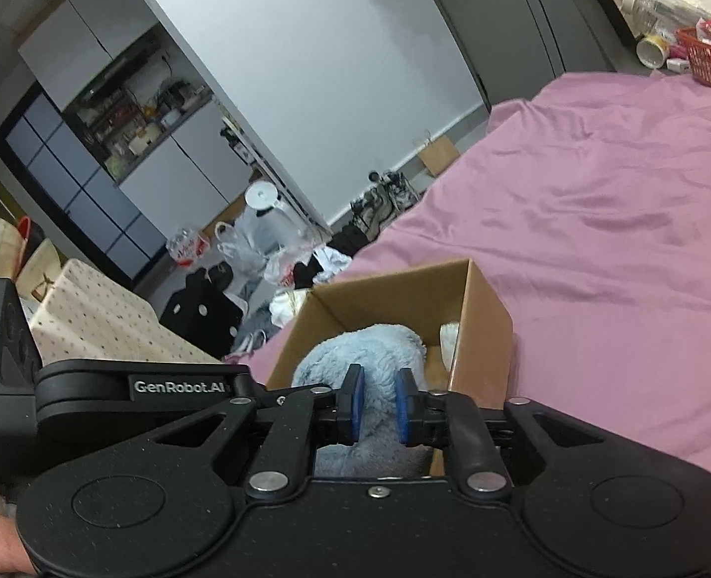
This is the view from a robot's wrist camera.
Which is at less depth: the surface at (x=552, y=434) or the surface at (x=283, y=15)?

The surface at (x=552, y=434).

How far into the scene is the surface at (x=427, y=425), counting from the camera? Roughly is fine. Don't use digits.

Nine centimetres.

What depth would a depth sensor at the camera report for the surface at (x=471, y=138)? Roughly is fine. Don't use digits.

One hundred forty-six centimetres.

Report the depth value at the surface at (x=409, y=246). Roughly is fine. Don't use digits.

Forty-two centimetres.

